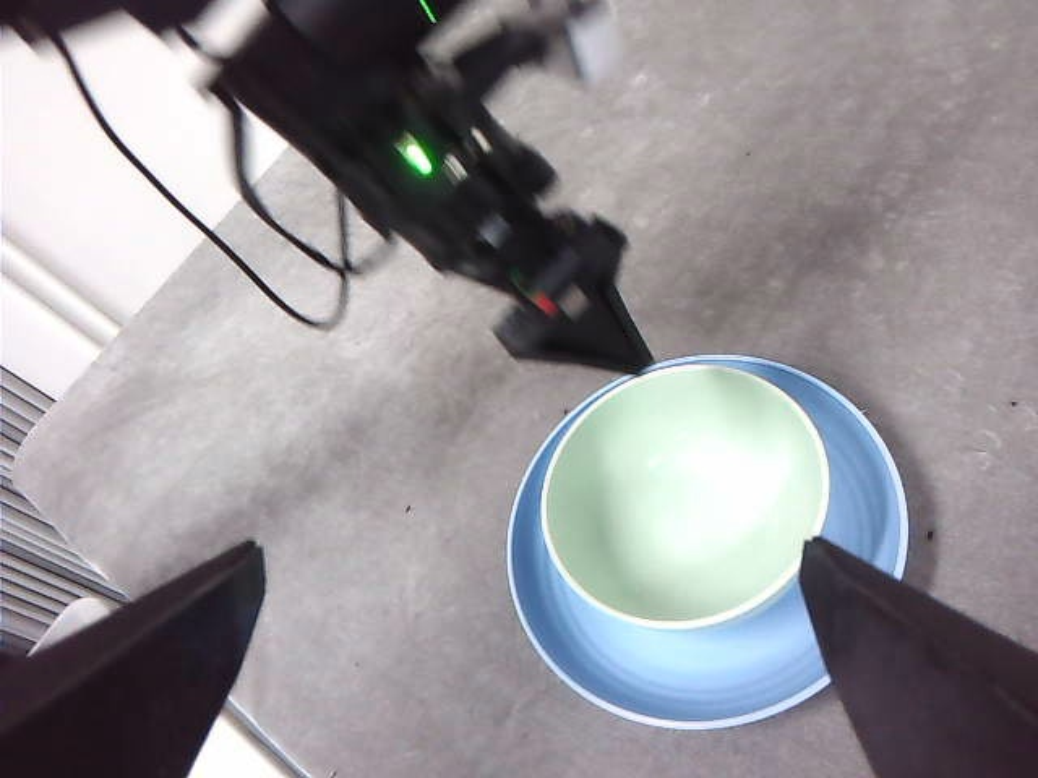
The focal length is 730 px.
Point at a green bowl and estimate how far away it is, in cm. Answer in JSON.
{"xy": [686, 495], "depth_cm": 40.1}
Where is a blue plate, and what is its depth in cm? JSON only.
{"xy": [740, 671], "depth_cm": 33.6}
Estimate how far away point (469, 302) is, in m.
0.57
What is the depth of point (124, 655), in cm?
8.7
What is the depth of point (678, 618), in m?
0.35
